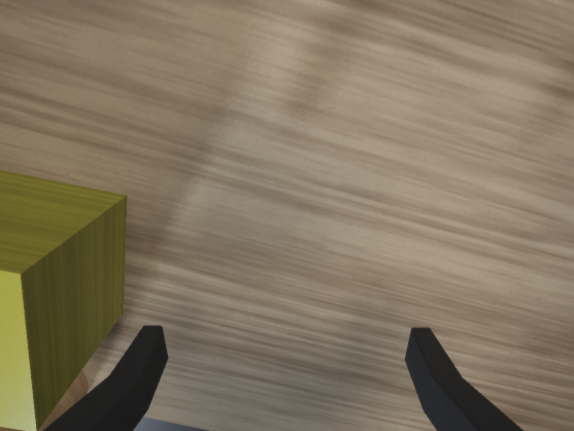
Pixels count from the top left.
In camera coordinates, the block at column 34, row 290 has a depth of 77mm.
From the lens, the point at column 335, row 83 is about 100mm away.
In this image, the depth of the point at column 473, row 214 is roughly 114mm.
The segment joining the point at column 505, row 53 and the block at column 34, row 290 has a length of 130mm.
